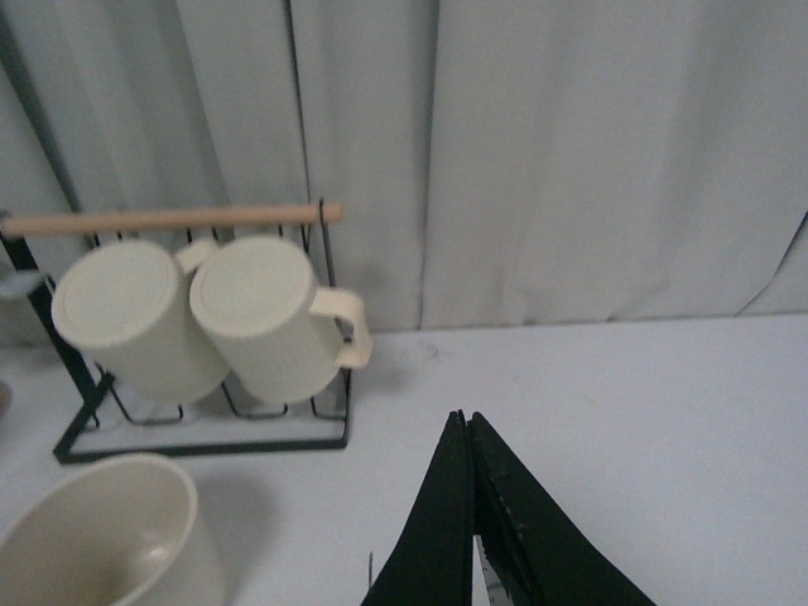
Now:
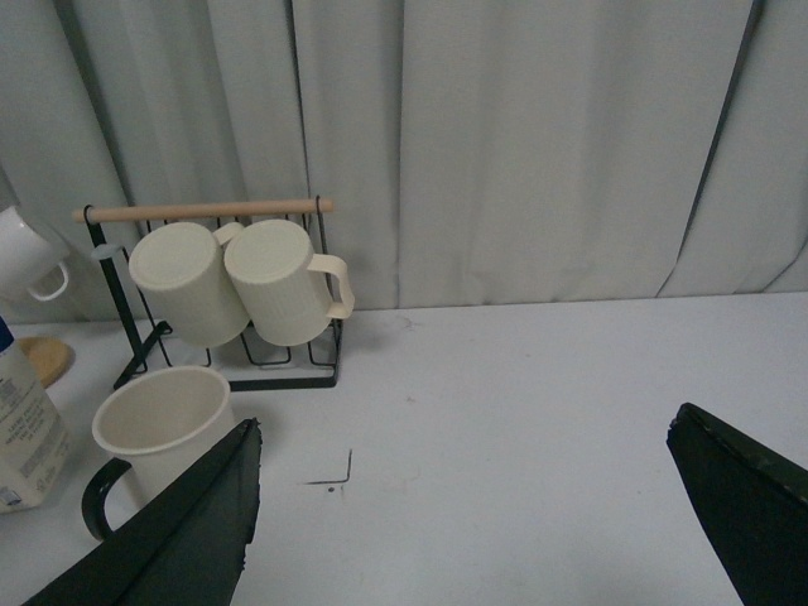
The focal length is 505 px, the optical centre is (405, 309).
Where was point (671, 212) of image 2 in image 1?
[778, 215]
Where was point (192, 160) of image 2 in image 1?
[149, 148]
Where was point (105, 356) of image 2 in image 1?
[50, 401]
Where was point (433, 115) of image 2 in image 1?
[480, 86]
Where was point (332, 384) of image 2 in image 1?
[342, 445]
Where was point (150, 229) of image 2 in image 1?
[92, 244]
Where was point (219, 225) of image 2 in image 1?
[189, 238]
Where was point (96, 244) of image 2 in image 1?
[17, 266]
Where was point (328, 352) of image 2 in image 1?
[336, 396]
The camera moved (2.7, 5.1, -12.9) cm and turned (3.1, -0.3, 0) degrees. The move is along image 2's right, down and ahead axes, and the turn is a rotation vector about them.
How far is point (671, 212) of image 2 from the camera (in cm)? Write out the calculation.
Match in image 1: (778, 215)
Lens distortion: small
Without the rotation = (778, 215) rotated by (-3.1, 0.3, 0) degrees = (779, 243)
Disparity in x = 779 - 671 = 108 px
Pixels from centre = 779 - 405 = 374 px
Depth = (focal length * move right - pixels from centre * move ahead) / disparity = (505 * 2.7 - 374 * (-12.9)) / 108 = (1363.5 - (-4824.6)) / 108 = 6188.1 / 108 = 57.3 cm
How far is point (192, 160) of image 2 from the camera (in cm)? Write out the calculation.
Match in image 1: (149, 148)
Lens distortion: small
Without the rotation = (149, 148) rotated by (-3.1, 0.3, 0) degrees = (156, 178)
Disparity in x = 156 - 192 = -36 px
Pixels from centre = 156 - 405 = -249 px
Depth = (focal length * move right - pixels from centre * move ahead) / disparity = (505 * 2.7 - (-249) * (-12.9)) / (-36) = (1363.5 - 3212.1) / (-36) = -1848.6 / (-36) = 51.3 cm
